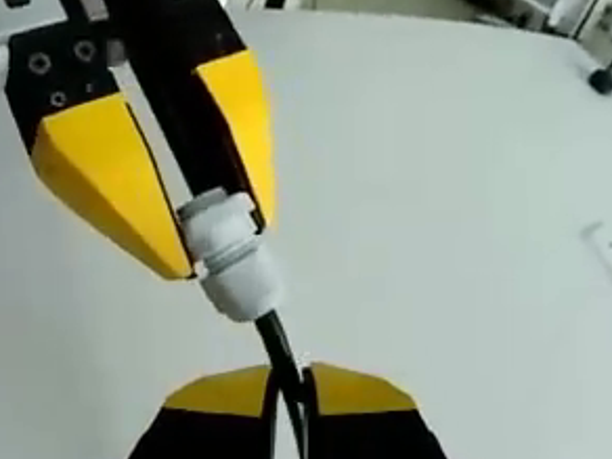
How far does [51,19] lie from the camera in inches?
3.19

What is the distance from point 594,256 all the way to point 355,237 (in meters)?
0.289

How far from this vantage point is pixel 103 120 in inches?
3.45

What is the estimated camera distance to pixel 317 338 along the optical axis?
0.292 m

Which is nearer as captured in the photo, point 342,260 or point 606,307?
point 342,260

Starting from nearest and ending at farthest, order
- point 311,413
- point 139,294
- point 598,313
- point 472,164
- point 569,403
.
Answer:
point 311,413, point 139,294, point 569,403, point 598,313, point 472,164

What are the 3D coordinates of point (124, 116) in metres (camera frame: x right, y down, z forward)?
(-0.040, -0.024, 0.090)

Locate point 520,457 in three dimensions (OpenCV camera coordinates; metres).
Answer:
(0.155, 0.172, 0.266)

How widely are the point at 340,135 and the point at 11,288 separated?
0.317m

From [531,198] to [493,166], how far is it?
0.185 ft

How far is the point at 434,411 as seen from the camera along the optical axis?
278 millimetres

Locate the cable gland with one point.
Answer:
[227, 244]

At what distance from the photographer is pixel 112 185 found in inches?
3.48

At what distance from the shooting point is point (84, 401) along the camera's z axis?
0.734 ft

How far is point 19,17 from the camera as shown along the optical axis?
7.6 centimetres

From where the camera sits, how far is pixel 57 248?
0.273m

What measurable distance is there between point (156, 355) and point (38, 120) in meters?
0.205

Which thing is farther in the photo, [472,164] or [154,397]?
[472,164]
